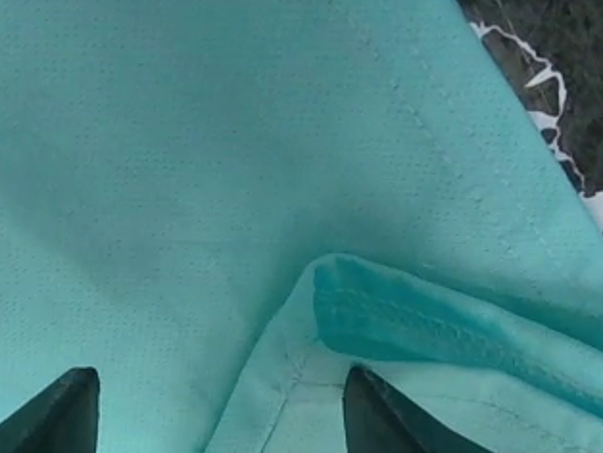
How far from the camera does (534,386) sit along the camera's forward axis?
162 millimetres

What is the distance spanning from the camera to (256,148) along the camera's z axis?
149 millimetres

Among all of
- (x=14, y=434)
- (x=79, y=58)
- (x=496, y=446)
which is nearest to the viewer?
(x=14, y=434)

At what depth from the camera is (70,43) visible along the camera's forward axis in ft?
0.46

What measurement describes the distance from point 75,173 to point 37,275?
0.084ft

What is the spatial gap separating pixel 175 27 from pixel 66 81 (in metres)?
0.02

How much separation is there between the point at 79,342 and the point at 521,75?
0.11 m

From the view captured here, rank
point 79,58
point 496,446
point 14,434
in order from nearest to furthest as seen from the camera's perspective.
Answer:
1. point 14,434
2. point 79,58
3. point 496,446

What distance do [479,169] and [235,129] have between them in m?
0.05

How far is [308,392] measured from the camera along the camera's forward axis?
16.1 cm

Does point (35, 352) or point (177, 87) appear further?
point (35, 352)

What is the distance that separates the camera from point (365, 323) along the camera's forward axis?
15.8cm

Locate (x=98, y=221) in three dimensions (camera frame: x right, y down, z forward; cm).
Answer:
(-4.2, -0.1, 15.4)

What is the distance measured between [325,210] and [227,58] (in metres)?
0.04

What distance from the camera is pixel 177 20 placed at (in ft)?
0.46

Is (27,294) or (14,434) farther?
(27,294)

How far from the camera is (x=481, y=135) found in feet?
0.49

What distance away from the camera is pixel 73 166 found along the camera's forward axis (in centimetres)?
14.8

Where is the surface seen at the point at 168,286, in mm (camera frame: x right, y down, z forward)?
(-29, 13, 161)

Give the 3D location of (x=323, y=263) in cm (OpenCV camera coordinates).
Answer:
(0.4, 0.8, 15.8)

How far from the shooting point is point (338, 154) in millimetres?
150

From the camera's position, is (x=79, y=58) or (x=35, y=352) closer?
(x=79, y=58)
